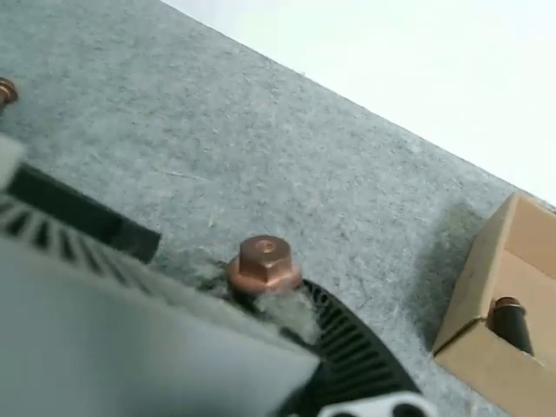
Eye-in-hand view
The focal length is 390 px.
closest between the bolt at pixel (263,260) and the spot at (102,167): The bolt at pixel (263,260)
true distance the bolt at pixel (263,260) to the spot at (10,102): 299 mm
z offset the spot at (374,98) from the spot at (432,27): 60 mm
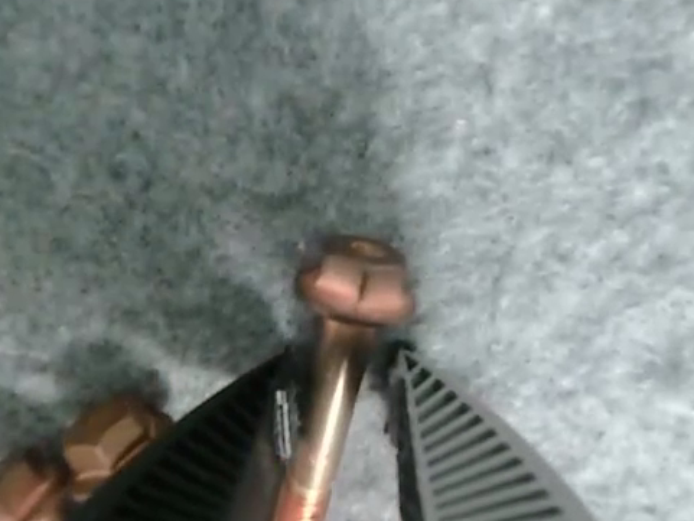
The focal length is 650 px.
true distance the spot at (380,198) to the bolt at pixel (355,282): 14 mm
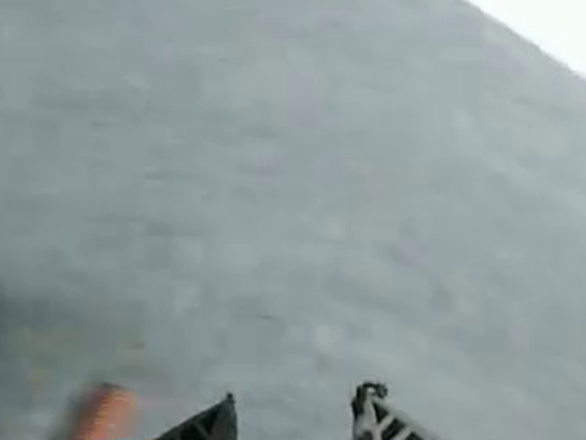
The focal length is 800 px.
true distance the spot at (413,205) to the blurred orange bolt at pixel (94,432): 154 mm
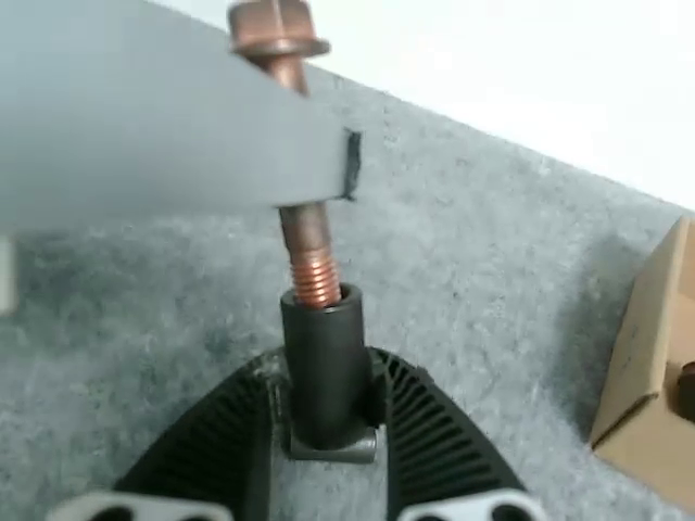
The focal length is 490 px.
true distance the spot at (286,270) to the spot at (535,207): 210 mm
